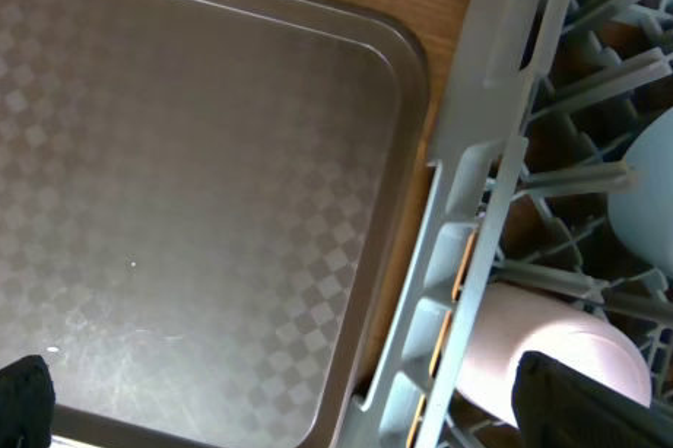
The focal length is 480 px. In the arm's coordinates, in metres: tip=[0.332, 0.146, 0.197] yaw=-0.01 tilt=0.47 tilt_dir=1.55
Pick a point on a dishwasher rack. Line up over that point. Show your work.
Dishwasher rack: pixel (559, 257)
Going straight down, the gripper lands at: (271, 290)
Error right in the picture ≈ 0.174 m
Error up in the picture ≈ 0.023 m
Picture right, in the arm's axes = (cos(yaw), sin(yaw)) = (cos(-0.01), sin(-0.01)) = (1.000, -0.010)
Picture up, in the arm's axes = (-sin(yaw), cos(yaw)) = (0.010, 1.000)
Move = error right · picture right + error up · picture up = 0.174 · (1.000, -0.010) + 0.023 · (0.010, 1.000) = (0.174, 0.021) m
Goal = tip + move = (0.332, 0.146) + (0.174, 0.021) = (0.506, 0.167) m
Length of the move = √(0.174² + 0.021²) = 0.175 m
Lined up before the move (within 0.02 m)? 0.175 ≥ 0.02, so no
